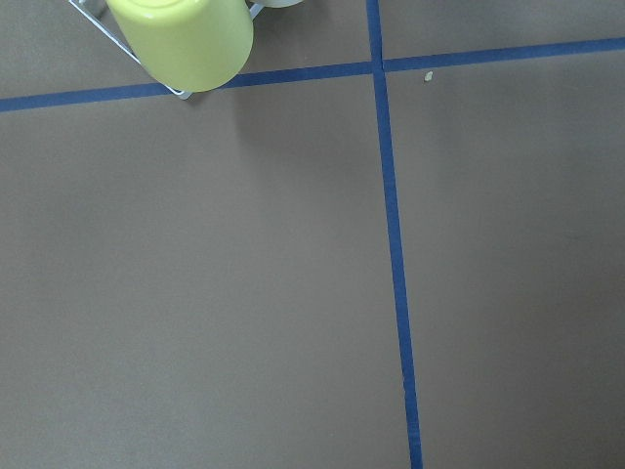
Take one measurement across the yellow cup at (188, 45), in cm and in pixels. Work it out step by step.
Physical size ≈ 7.1 cm
Edges: (130, 45), (251, 45)
Size in the image = 251 - 130 = 121 px
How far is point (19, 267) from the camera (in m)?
0.366
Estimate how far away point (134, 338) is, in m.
0.370
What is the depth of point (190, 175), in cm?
36.5
